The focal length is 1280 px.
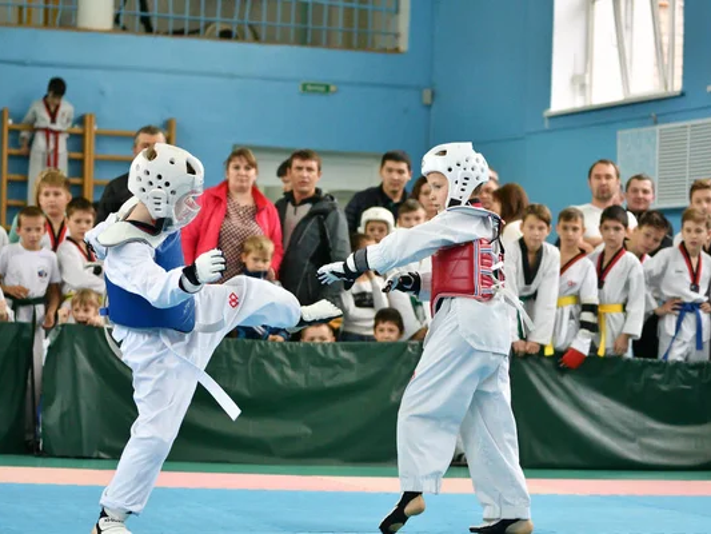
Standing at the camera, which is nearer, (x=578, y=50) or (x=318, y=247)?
(x=318, y=247)

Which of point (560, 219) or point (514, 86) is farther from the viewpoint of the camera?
point (514, 86)

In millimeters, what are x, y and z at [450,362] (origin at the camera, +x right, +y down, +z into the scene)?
(433, 436, 5855)

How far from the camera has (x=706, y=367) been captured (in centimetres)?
940

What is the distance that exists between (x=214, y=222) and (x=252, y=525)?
290 cm

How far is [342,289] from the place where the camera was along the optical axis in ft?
29.2

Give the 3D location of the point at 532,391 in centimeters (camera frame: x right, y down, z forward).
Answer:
(125, 88, 899)

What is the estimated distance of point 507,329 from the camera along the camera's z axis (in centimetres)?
601

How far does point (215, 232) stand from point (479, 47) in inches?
353

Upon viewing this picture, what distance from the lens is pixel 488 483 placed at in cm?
592

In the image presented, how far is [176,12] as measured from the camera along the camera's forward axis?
55.2 ft

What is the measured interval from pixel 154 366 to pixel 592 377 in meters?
4.59

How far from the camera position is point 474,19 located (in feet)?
54.7

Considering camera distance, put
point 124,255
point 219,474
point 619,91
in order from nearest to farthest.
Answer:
point 124,255, point 219,474, point 619,91

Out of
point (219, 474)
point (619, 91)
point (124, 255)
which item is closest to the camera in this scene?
point (124, 255)

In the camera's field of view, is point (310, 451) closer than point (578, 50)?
Yes

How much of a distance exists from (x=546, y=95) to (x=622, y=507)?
9114 millimetres

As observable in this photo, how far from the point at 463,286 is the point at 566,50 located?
10021mm

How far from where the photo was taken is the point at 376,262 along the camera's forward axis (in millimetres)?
5792

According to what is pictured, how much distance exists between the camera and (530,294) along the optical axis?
8627 mm

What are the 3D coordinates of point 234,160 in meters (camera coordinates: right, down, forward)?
(-0.82, -0.71, 8.62)

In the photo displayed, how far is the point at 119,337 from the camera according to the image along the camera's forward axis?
18.2 feet

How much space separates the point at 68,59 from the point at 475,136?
523 cm
